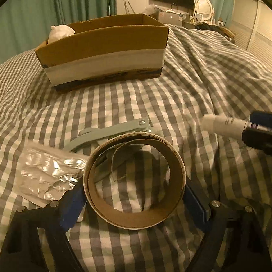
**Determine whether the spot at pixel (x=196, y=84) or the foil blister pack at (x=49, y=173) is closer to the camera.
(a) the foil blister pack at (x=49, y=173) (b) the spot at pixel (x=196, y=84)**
a

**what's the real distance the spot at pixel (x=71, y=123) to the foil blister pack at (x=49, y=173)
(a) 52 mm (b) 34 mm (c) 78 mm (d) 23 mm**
c

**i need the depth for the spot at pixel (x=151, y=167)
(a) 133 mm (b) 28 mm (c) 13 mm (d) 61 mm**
a

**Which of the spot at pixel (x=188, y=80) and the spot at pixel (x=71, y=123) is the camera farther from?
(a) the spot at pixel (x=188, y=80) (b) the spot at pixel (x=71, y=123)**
a

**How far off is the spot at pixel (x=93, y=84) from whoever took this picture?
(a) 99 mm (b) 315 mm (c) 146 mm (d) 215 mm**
d

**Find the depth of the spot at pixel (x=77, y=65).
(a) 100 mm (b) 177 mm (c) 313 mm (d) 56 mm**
b

